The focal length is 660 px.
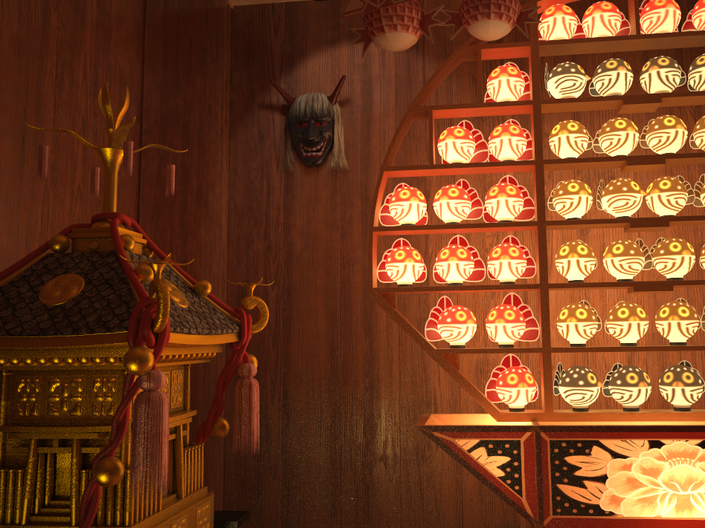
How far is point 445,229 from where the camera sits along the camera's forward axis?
2.33 metres

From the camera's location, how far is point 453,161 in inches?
93.4

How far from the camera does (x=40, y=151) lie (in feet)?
4.99

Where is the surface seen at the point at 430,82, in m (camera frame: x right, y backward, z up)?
(0.29, -2.39, 0.67)

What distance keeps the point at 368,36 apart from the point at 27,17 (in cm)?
104

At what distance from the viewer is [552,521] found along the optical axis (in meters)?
2.02

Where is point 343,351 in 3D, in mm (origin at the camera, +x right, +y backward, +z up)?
(-40, -2974, -395)

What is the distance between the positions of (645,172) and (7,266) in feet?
8.01

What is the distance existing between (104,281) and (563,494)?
149 centimetres

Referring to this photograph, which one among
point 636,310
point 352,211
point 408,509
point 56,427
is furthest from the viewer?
point 352,211

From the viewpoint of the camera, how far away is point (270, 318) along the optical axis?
3.06m

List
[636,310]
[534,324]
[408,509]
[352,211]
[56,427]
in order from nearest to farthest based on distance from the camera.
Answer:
[56,427]
[636,310]
[534,324]
[408,509]
[352,211]

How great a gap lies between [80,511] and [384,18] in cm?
165

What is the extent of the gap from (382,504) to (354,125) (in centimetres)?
172

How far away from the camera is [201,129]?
9.47ft

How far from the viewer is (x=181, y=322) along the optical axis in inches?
55.9

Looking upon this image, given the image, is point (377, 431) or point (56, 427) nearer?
point (56, 427)

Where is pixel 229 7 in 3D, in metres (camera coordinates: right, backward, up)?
(-0.59, -3.24, 1.24)

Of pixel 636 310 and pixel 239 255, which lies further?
pixel 239 255

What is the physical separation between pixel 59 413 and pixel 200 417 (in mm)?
1420

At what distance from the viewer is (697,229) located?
273 cm

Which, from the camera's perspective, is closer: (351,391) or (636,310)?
(636,310)

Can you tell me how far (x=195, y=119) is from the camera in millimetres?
2827
